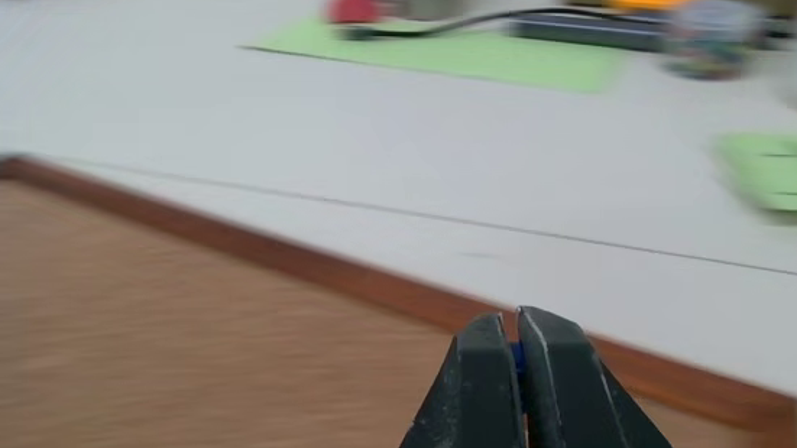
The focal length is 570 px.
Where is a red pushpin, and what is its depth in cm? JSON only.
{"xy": [355, 6], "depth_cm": 48.5}
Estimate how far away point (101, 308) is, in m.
0.210
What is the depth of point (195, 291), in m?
0.217
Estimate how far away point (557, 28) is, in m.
0.444
